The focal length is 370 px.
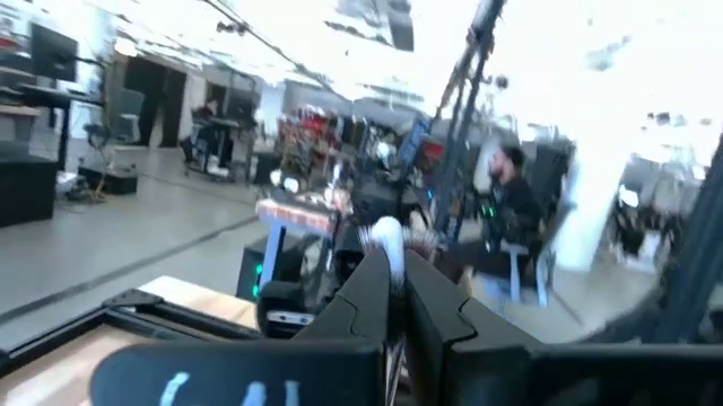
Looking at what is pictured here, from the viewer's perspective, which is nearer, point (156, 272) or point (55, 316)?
point (55, 316)

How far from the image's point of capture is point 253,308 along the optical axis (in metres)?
0.670

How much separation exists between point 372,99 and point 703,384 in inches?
191.62

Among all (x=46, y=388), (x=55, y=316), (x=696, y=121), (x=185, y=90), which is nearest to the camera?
(x=46, y=388)

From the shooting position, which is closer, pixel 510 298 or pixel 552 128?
pixel 510 298

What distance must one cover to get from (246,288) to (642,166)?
4435 mm

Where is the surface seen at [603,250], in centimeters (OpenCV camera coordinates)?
(284.4, 52.7, 430.2)

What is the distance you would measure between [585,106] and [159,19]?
17.654 feet

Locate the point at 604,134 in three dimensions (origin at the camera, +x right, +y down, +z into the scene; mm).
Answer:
(2716, -811, 4087)

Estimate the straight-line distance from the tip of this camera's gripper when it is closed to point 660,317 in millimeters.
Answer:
478

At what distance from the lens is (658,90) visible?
3.871 meters

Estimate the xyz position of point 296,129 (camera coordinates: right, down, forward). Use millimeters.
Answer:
(-899, -1033, 4875)

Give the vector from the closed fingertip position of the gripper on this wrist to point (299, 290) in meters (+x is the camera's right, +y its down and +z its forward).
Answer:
(-0.071, 0.061, 0.239)

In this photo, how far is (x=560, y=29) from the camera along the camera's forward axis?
374.8 cm

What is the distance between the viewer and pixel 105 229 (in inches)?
113.91

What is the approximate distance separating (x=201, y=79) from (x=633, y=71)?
16.993ft

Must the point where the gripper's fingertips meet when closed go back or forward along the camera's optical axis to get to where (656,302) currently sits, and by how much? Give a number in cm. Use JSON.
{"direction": "forward", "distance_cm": 32.1}

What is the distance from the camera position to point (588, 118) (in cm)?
408.1

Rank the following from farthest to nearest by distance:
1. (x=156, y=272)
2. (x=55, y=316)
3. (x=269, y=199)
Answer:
(x=156, y=272) → (x=55, y=316) → (x=269, y=199)

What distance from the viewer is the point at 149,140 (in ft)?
16.424

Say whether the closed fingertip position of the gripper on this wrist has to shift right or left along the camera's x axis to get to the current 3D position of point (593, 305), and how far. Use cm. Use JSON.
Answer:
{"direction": "right", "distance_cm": 226.9}

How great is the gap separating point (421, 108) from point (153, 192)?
3.375 m

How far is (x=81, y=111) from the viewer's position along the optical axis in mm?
3716

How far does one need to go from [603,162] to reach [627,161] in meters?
0.248

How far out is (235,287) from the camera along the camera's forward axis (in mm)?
2469

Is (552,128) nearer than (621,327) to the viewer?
No

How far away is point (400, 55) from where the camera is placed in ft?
14.925
